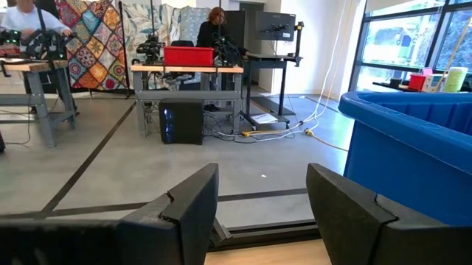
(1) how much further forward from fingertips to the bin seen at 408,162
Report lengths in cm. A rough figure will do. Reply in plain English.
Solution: The fingertips would draw even with the bin seen at 408,162 after a forward move of 6 cm.
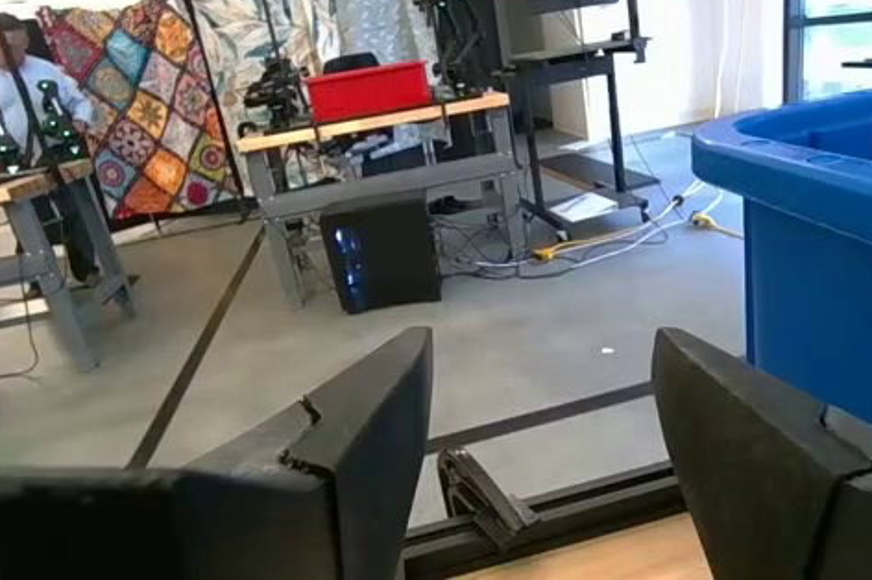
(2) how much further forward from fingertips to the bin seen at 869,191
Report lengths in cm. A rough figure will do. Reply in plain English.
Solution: The fingertips would draw even with the bin seen at 869,191 after a forward move of 7 cm.
